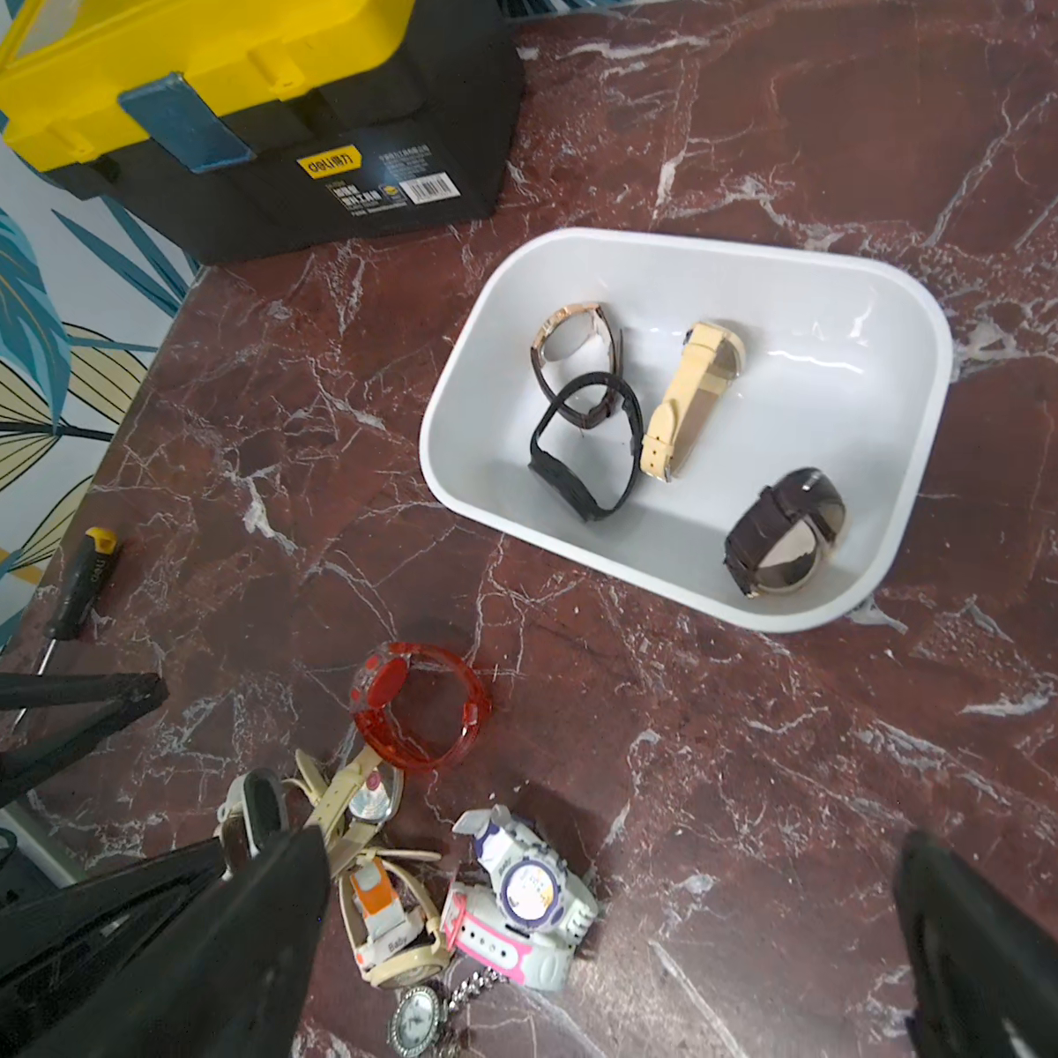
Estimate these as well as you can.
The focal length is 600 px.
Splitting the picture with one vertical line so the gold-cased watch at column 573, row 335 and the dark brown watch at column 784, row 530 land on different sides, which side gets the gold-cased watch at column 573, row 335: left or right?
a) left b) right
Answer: a)
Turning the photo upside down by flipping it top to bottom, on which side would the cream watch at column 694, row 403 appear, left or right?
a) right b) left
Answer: a)
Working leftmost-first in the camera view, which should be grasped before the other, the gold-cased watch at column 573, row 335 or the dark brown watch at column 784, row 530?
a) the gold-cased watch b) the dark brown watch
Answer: a)
